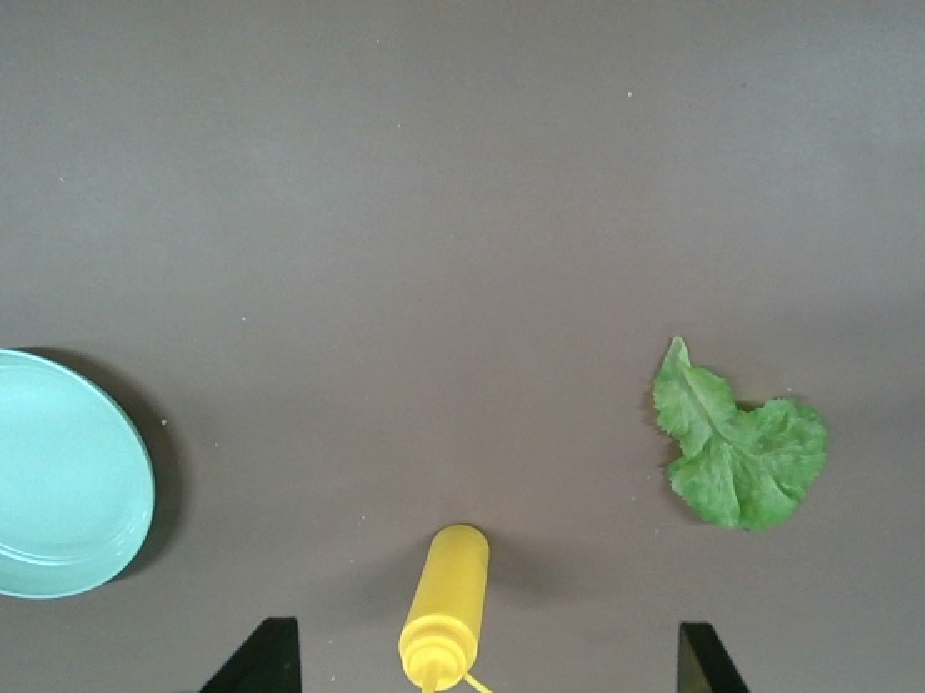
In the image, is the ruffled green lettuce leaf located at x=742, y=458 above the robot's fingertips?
yes
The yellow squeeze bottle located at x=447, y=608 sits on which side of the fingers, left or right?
left
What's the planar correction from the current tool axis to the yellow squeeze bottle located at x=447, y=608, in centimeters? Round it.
left: 4 centimeters, down: 9 centimeters
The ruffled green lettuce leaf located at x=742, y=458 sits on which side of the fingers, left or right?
right
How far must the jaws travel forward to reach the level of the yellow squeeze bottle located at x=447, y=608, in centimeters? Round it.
about 23 centimeters
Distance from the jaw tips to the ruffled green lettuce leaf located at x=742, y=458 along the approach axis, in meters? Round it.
about 0.33 meters
